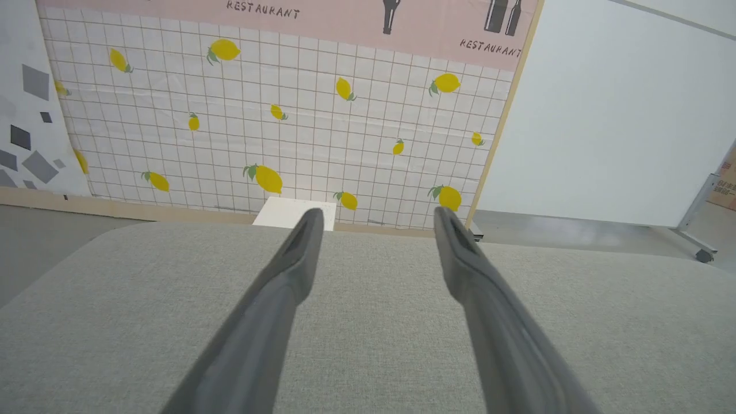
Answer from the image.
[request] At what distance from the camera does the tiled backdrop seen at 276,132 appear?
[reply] 81.3cm
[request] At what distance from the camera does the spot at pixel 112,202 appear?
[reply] 89.6cm
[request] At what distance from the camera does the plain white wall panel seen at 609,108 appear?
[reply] 101.1cm
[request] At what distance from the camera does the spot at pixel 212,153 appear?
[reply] 83.2cm
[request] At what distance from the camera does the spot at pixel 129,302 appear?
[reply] 25.9cm
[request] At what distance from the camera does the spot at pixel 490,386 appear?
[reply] 5.8cm
